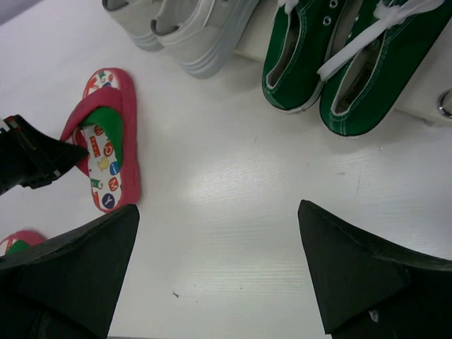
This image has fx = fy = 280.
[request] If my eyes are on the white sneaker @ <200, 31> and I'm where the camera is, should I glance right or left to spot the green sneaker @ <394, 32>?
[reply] right
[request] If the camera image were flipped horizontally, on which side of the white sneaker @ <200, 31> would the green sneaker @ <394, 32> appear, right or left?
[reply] left
